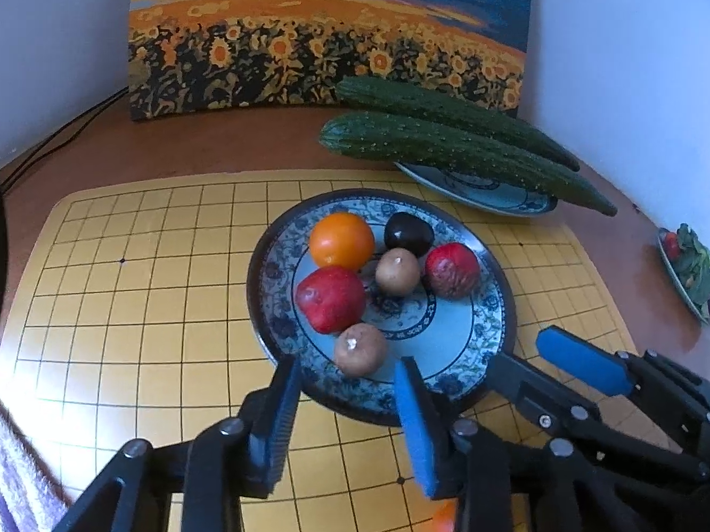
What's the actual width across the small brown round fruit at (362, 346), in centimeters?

2.3 cm.

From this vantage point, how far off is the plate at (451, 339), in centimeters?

16.9 cm.

